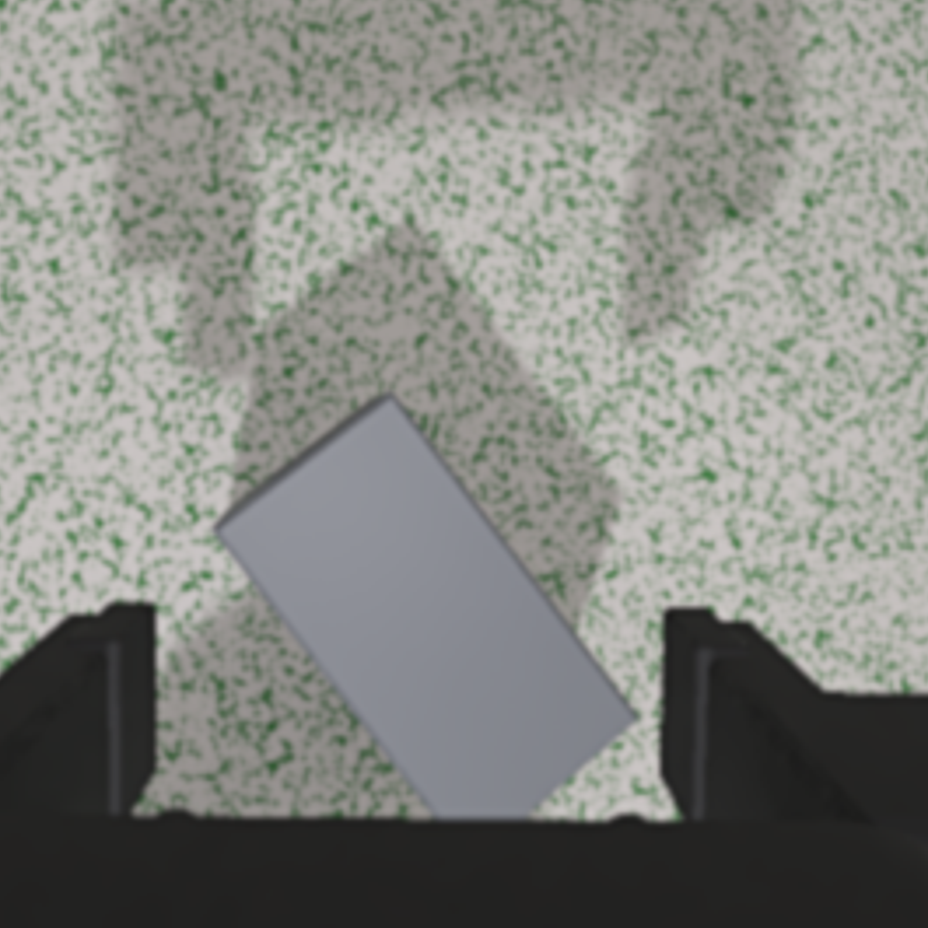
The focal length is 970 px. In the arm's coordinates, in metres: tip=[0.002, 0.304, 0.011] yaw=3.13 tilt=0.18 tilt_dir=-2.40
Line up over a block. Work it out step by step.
Block: pixel (425, 618)
Going straight down, the gripper lands at: (387, 642)
Offset right in the image ≈ 0.006 m
Offset up in the image ≈ 0.005 m
Image right, in the arm's axes = (cos(yaw), sin(yaw)) = (cos(3.13), sin(3.13)) = (-1.000, 0.012)
Image up, in the arm's axes = (-sin(yaw), cos(yaw)) = (-0.012, -1.000)
Move = offset right × image right + offset up × image up = 0.006 × (-1.000, 0.012) + 0.005 × (-0.012, -1.000) = (-0.006, -0.005) m
Target = tip + move = (0.002, 0.304) + (-0.006, -0.005) = (-0.004, 0.299) m
Length of the move = √((-0.006)² + (-0.005)²) = 0.008 m
Already lined up (within 0.02 m)? 0.008 < 0.02, so yes
